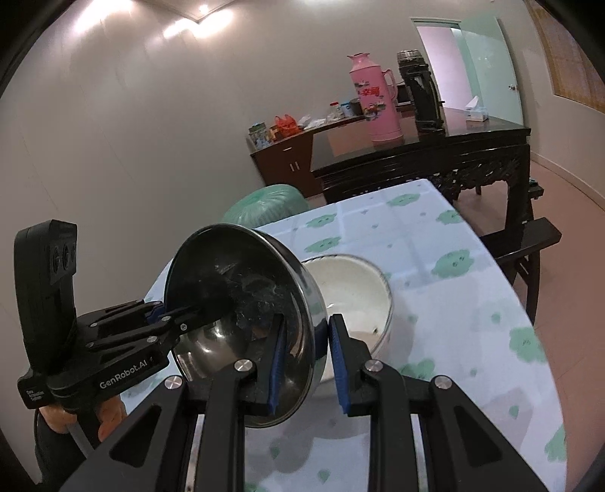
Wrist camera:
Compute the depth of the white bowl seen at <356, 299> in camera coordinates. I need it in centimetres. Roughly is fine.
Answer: approx. 26 centimetres
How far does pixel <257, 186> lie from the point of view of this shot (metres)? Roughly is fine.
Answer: approx. 2.36 metres
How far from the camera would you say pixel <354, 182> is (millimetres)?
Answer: approx. 729 millimetres
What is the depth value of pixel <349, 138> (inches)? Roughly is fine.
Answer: approx. 37 inches
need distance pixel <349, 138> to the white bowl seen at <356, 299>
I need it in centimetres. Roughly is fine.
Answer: approx. 92 centimetres
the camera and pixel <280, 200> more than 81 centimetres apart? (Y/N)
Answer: Y
